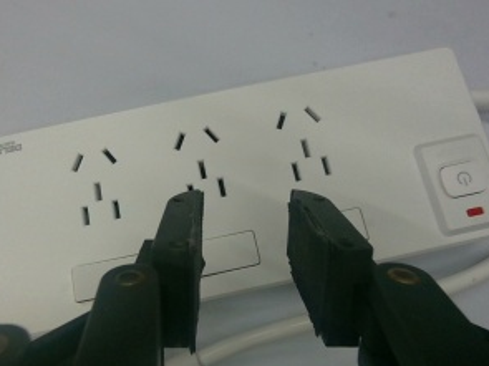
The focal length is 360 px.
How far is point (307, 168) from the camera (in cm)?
14.7
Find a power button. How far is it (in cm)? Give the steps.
Position in the image: (463, 178)
Edge pixels: (443, 183), (485, 174)
Size in the image = √((485 - 443)² + (183 - 174)²) = 43 px
Real size ≈ 1.7 cm
Distance from the camera = focal length × real size / size in the image = 360 × 1.7 / 43 = 14.2 cm
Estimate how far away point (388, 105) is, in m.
0.152
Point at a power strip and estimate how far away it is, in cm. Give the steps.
Position in the image: (360, 134)
Edge pixels: (220, 91), (259, 285)
Size in the image = √((259 - 220)² + (285 - 91)²) = 198 px
Real size ≈ 8.2 cm
Distance from the camera = focal length × real size / size in the image = 360 × 8.2 / 198 = 14.9 cm
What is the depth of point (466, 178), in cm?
14.1
